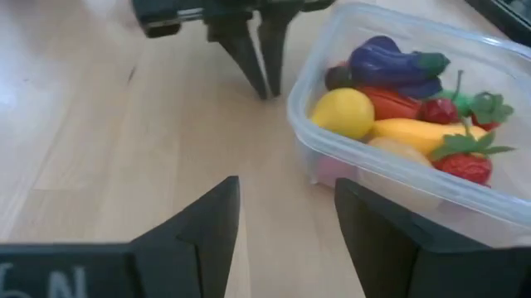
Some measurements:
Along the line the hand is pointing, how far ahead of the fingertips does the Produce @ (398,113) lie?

11.9 cm.

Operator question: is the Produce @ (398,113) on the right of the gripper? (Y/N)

Y.

